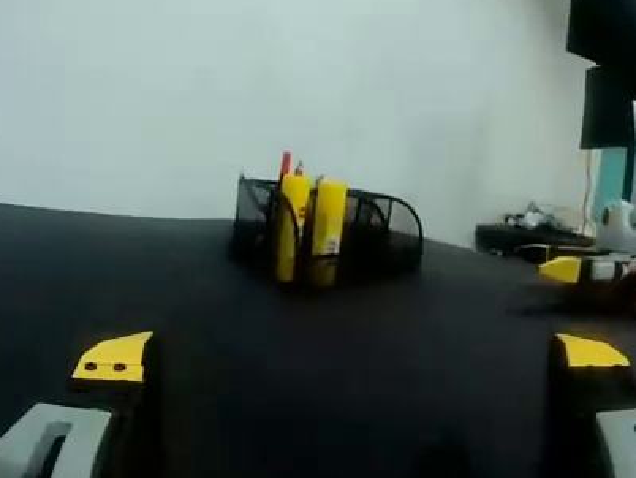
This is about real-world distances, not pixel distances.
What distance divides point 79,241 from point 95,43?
1.127ft

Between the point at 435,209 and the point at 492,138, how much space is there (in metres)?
0.482

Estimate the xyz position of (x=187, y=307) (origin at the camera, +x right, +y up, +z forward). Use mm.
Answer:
(-103, -56, 247)

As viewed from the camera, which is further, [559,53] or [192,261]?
[559,53]

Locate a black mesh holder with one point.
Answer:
[352, 239]

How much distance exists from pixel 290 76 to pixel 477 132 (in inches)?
32.27

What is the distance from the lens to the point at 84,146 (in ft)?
1.475

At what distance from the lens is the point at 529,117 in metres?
1.409

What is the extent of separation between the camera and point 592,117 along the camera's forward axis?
887mm

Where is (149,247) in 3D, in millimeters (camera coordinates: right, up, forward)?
(-208, -17, 378)

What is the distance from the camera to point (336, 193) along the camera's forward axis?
337 millimetres

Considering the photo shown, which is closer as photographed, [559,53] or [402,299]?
[402,299]

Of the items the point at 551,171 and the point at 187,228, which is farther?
the point at 551,171

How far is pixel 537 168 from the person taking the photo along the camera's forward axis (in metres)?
1.581

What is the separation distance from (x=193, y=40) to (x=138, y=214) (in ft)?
1.089

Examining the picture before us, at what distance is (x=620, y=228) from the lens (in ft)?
0.890

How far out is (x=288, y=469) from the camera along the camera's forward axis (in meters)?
0.113

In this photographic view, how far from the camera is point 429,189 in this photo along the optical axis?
1025 mm

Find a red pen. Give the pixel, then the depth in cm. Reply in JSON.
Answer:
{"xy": [287, 165], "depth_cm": 35.7}
